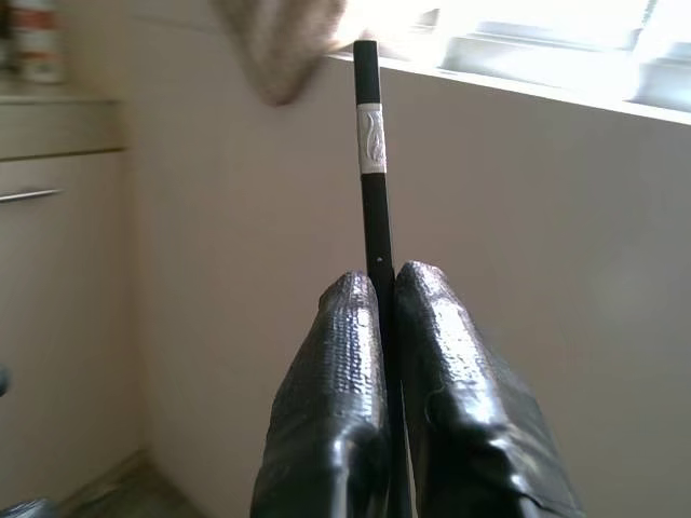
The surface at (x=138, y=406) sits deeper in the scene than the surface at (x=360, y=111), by 780 mm.
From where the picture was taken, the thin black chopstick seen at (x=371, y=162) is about 106 mm away.
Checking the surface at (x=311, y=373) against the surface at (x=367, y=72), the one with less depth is the surface at (x=311, y=373).
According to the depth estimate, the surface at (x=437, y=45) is 447 mm from the camera.
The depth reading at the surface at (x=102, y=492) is 884 mm.
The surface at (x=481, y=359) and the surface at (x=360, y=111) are 72 mm apart.
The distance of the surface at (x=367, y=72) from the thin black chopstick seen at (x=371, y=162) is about 26 mm.
